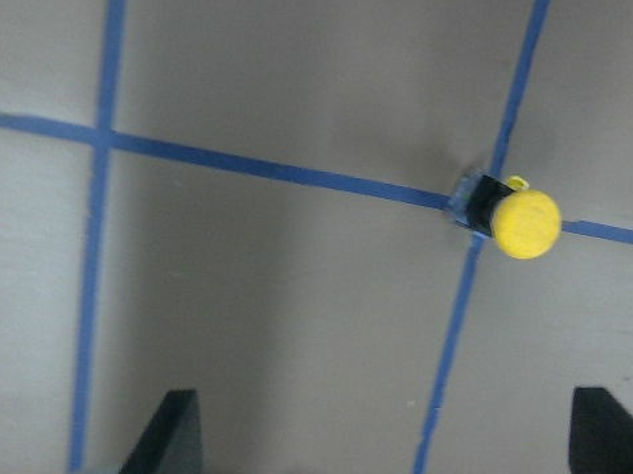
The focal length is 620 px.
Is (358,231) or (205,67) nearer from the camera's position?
(205,67)

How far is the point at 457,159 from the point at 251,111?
0.129 m

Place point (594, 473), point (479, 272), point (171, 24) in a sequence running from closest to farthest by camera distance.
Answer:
1. point (594, 473)
2. point (171, 24)
3. point (479, 272)

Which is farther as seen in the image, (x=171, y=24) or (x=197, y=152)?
(x=197, y=152)

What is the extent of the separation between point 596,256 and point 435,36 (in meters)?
0.204

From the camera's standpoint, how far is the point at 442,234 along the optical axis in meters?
0.392

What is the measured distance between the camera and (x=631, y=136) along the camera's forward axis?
402mm

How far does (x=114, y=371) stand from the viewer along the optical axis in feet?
1.210

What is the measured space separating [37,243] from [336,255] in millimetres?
166

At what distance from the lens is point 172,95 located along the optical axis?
0.319 meters

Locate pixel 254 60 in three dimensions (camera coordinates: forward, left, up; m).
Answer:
(0.323, 0.032, 0.092)

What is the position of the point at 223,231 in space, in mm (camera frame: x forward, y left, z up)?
(354, 52, 3)

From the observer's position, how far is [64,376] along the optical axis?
0.362 meters

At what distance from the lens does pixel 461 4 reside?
340 millimetres

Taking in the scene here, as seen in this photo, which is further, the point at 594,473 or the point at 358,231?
the point at 358,231

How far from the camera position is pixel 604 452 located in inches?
4.80

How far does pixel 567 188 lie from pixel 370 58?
0.541ft

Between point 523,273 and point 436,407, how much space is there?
0.380ft

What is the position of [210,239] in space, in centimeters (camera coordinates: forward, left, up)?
(35.4, 6.0, -0.2)

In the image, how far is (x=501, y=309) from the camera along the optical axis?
428 mm

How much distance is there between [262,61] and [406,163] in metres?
0.103

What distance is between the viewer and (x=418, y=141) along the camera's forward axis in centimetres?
36.4

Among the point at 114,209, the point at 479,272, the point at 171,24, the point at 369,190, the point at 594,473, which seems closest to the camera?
the point at 594,473
